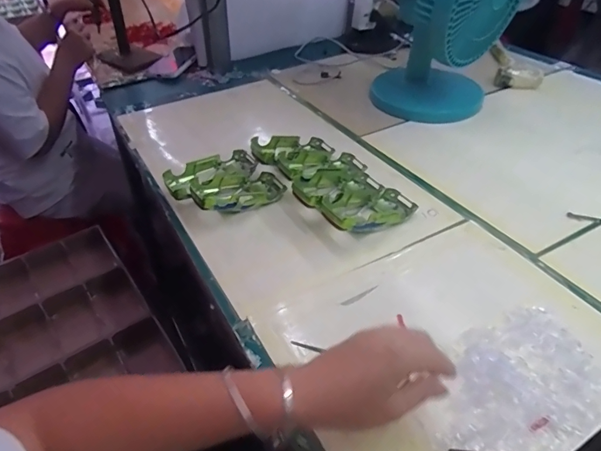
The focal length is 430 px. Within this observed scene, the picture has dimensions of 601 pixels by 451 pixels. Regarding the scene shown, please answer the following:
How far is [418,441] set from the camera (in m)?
0.358

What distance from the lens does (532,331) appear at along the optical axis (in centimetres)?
44.2

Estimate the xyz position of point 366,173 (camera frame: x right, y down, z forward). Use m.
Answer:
(0.092, -0.074, 0.620)

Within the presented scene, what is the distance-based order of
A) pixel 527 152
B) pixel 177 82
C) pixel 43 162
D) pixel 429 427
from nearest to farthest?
pixel 429 427 < pixel 527 152 < pixel 177 82 < pixel 43 162

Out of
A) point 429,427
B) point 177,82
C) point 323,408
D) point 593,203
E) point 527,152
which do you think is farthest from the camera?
point 177,82

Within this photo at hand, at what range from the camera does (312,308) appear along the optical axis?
1.485 feet

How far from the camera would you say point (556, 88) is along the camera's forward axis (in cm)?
83.6

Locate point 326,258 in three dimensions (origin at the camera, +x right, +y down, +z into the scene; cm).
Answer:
(3.0, 3.9, 51.4)

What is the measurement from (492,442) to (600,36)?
8.386 feet

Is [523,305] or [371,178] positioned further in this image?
[371,178]

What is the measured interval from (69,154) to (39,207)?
0.496ft

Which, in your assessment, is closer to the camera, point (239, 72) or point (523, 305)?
point (523, 305)

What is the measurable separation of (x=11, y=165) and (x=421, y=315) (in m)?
0.950

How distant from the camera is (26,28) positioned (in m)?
1.176

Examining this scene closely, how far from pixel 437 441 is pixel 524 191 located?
40.6 centimetres

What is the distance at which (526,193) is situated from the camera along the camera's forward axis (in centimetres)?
62.6

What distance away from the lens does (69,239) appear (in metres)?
0.856

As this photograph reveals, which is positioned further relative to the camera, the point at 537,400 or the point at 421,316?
the point at 421,316

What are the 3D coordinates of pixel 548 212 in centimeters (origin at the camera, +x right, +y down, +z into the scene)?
(31.8, -1.7, 58.6)

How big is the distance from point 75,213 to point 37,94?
29.5 cm

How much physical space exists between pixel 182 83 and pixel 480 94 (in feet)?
1.883

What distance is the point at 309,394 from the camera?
0.297 metres

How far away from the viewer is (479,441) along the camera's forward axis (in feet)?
1.175
